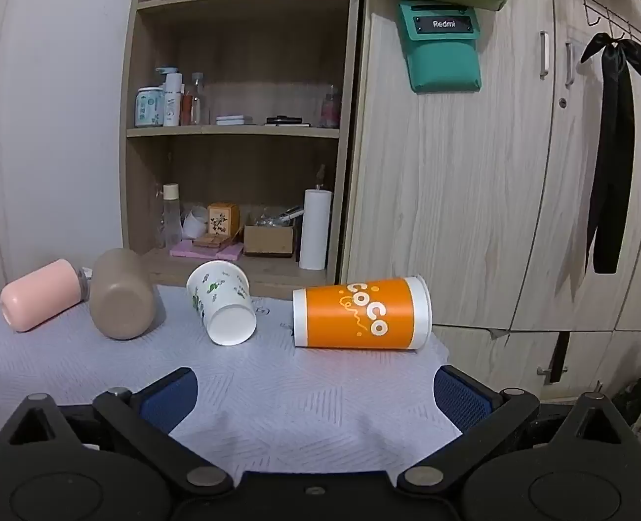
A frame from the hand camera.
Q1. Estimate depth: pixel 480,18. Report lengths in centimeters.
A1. 51

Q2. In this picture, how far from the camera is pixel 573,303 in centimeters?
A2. 69

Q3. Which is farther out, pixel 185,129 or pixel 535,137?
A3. pixel 185,129

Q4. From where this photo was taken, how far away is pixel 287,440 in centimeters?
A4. 24

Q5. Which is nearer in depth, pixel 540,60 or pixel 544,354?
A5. pixel 540,60

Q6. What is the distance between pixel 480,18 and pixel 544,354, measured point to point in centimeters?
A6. 74

